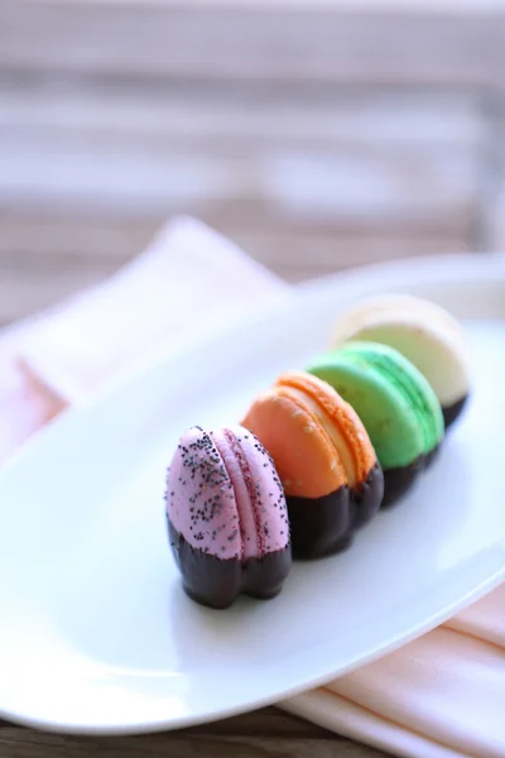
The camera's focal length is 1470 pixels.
Q1. Which is more close to camera, the cream macaron at pixel (415,342) or the pink macaron at pixel (226,517)?
A1. the pink macaron

Q2. What would a ruler say the macaron at pixel (318,461) is, lengthwise? No need to be exact. Say it as you would aloud.
A2. forty-five millimetres

Q3. Give me a length estimate for the pink macaron at pixel (226,517). No need to be exact. Say it as you would aloud.
A3. forty-one millimetres

